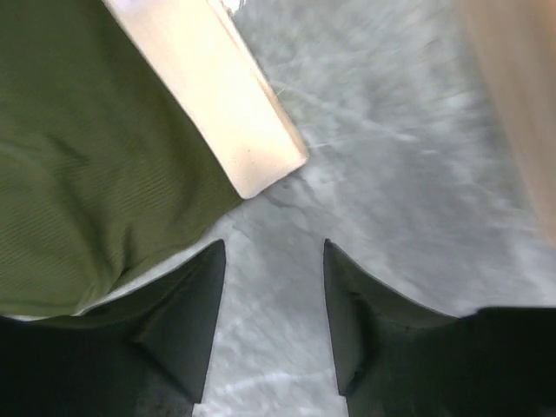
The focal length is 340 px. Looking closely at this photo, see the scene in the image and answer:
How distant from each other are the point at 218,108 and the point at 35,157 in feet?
0.289

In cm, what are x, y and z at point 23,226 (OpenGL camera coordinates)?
(-12.9, -1.0, -16.6)

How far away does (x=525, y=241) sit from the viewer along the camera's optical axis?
219mm

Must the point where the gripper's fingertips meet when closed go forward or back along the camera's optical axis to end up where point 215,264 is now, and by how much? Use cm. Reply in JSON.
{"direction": "back", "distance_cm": 2.3}

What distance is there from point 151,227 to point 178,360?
10.4cm

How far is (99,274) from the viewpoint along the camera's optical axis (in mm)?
181

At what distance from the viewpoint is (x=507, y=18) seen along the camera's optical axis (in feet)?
0.463

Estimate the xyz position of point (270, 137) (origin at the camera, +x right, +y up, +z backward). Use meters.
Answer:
(-0.007, 0.033, -0.165)

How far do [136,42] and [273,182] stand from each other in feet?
0.284

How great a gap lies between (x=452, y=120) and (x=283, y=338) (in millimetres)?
163

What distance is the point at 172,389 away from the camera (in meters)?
0.081

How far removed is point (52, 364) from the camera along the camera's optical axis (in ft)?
0.147

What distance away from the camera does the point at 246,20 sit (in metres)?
0.155

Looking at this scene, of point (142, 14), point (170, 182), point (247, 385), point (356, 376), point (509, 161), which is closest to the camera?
point (356, 376)

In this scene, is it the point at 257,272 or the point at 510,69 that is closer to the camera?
the point at 510,69

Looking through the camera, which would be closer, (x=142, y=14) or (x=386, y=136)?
(x=142, y=14)

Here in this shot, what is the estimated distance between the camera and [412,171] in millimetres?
192

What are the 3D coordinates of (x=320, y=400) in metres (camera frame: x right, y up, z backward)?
(0.025, -0.137, -0.239)

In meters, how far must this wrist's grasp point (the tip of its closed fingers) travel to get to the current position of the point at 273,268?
0.053

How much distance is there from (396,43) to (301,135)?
0.214 feet

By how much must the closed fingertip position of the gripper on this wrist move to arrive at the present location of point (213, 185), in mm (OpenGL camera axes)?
(-31, 29, -26)

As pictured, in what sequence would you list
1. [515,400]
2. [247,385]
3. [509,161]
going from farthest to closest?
[247,385]
[509,161]
[515,400]

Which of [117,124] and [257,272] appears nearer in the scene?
[117,124]

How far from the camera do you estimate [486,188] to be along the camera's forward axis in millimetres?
202

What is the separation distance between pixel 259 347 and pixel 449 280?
130 mm

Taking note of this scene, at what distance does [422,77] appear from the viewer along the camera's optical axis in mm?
175

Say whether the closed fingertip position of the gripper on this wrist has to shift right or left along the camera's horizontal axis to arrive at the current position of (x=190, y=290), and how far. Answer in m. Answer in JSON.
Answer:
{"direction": "left", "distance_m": 0.021}
